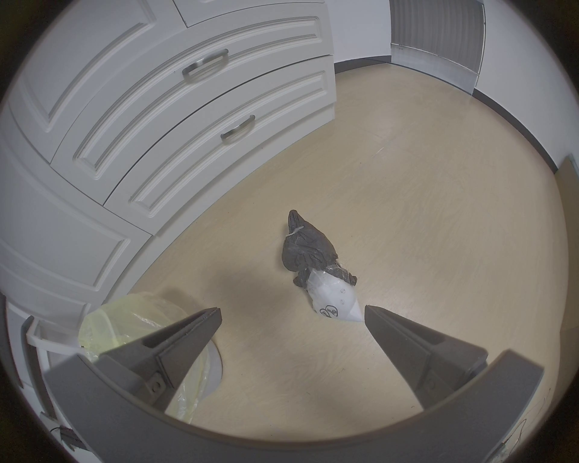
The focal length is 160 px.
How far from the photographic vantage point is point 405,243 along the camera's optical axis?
305 millimetres

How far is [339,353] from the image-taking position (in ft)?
0.815

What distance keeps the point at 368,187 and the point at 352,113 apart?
0.449 metres

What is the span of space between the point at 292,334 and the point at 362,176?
43.6cm

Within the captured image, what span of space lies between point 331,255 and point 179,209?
447mm

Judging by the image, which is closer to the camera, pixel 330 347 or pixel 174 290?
pixel 330 347

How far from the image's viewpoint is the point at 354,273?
30.8 cm

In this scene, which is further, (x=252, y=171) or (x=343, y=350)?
(x=252, y=171)

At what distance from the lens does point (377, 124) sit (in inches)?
19.63

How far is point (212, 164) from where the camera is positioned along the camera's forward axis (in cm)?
38.7

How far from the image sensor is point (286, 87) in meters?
0.351

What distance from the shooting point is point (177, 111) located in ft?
0.783

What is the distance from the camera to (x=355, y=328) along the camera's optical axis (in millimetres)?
262

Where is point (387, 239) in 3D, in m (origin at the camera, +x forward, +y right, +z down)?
(0.319, 0.222, 0.018)

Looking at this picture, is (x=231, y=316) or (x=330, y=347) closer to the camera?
(x=330, y=347)

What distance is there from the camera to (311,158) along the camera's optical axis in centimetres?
48.0

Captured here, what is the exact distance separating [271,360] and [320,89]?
78.0cm

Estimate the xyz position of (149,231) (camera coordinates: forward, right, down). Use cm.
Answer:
(37.2, -42.6, -0.2)

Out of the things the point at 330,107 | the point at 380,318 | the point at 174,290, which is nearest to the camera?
the point at 380,318

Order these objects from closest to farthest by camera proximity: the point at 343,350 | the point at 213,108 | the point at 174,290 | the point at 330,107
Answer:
the point at 343,350
the point at 213,108
the point at 174,290
the point at 330,107

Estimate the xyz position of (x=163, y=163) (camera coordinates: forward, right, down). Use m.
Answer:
(0.295, -0.307, -0.166)

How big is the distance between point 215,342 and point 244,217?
33.9 cm

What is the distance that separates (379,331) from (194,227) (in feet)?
1.803
